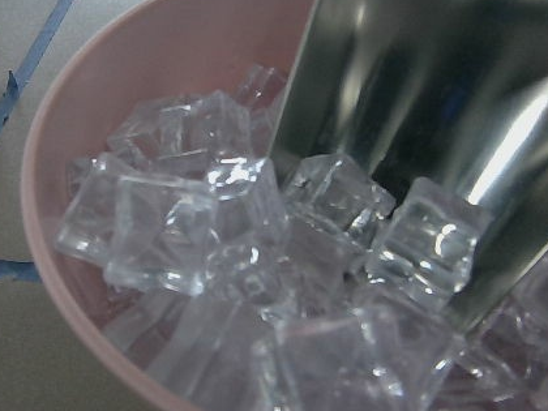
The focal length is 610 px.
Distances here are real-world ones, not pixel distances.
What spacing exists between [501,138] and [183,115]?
111mm

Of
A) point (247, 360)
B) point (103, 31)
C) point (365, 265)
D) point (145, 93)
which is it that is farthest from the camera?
point (145, 93)

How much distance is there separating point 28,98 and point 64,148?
0.579ft

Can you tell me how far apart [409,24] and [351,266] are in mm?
73

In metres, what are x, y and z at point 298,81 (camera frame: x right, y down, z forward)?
(0.008, -0.042, 0.207)

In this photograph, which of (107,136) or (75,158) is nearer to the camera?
(75,158)

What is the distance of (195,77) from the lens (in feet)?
0.782

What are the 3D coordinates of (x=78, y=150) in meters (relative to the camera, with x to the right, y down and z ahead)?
(-0.062, -0.017, 0.189)

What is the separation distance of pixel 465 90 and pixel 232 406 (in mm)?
106

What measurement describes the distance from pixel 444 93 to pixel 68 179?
0.367ft

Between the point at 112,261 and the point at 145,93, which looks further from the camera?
the point at 145,93

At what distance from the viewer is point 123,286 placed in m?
0.150

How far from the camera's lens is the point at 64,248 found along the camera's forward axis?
0.506ft

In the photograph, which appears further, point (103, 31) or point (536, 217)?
point (103, 31)

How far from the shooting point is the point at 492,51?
16.8cm

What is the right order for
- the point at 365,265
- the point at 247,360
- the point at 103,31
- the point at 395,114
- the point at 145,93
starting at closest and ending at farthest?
the point at 247,360
the point at 365,265
the point at 395,114
the point at 103,31
the point at 145,93

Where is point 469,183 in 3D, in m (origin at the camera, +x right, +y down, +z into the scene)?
(0.050, -0.006, 0.160)

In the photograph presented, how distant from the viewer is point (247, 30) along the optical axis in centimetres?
24.3

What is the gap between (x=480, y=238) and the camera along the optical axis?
159 millimetres

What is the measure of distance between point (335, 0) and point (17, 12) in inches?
11.27

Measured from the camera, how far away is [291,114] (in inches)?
8.22

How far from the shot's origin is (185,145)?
220mm

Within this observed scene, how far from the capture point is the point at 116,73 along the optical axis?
0.682ft
